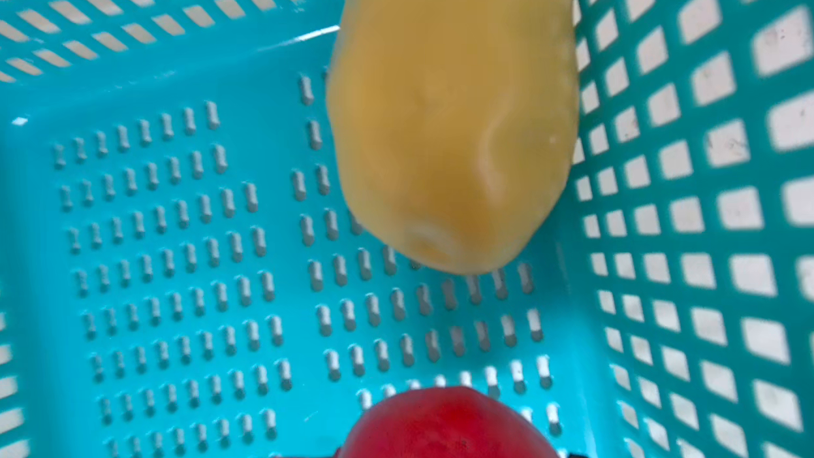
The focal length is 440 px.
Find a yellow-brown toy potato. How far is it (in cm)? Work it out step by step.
Location: (453, 72)
Edge pixels: (330, 70), (576, 70)
Size in pixels = 576 - 330 = 246 px
Real size ≈ 6.0 cm
Distance from the camera = focal length × real size / size in pixels = 440 × 6.0 / 246 = 10.7 cm
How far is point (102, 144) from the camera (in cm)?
16.5
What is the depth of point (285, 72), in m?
0.155
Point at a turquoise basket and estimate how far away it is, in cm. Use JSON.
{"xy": [105, 300], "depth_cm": 16.4}
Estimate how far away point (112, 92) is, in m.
0.161
